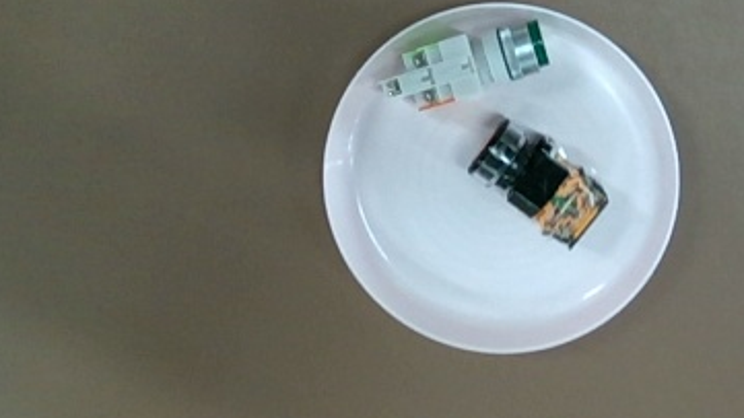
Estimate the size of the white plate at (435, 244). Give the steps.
Physical span ~ 18.4 cm
Opposite edges: (376, 52), (625, 301)
Apparent span = sqrt((625 - 376)**2 + (301 - 52)**2) = 352 px
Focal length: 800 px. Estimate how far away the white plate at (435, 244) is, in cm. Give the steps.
Depth = focal length * physical span / apparent span = 800 * 18.4 / 352 = 41.8 cm
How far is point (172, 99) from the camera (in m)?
0.446
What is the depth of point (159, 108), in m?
0.448
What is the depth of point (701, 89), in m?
0.403
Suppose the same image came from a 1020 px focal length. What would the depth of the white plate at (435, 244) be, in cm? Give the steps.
Depth = focal length * physical span / apparent span = 1020 * 18.4 / 352 = 53.3 cm
